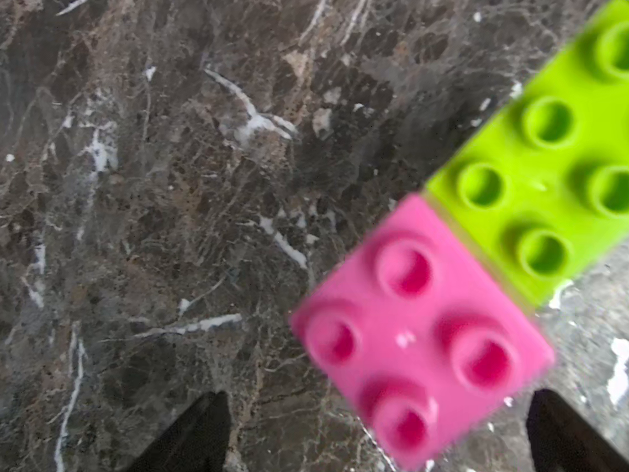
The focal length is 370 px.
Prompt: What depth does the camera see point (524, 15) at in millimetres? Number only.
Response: 161

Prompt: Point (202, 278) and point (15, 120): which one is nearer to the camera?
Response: point (202, 278)

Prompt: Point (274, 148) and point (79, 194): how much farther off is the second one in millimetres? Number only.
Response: 62

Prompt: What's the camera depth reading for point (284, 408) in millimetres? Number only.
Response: 244

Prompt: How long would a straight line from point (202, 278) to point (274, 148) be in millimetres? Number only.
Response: 92

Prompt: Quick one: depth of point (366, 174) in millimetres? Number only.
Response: 203

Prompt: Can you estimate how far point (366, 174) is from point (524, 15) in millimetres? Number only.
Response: 110

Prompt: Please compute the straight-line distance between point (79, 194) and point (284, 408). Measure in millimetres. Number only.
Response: 195

